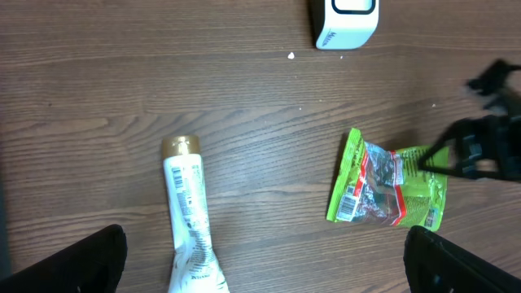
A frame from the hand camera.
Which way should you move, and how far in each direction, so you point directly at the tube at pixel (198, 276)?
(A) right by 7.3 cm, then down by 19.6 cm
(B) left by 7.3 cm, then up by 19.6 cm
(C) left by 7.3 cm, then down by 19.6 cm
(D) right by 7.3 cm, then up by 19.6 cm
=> C
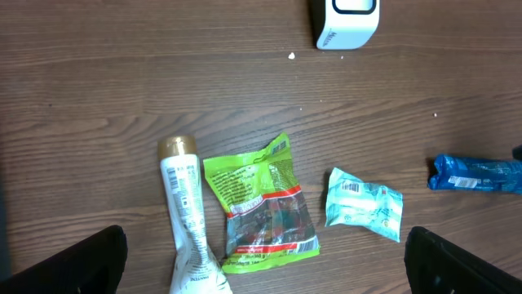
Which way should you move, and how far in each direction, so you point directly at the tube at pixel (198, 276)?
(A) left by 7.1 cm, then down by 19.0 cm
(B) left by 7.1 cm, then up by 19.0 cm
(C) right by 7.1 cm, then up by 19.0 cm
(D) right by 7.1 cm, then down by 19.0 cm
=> A
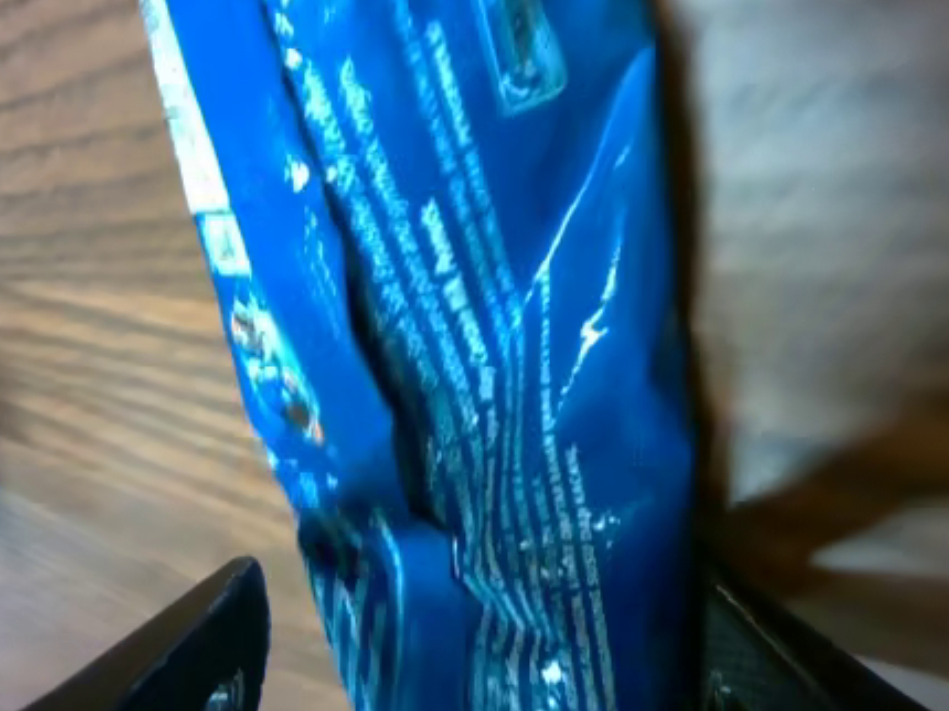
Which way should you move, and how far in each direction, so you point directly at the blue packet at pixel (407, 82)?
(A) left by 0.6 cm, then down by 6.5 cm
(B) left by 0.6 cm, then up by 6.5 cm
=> B
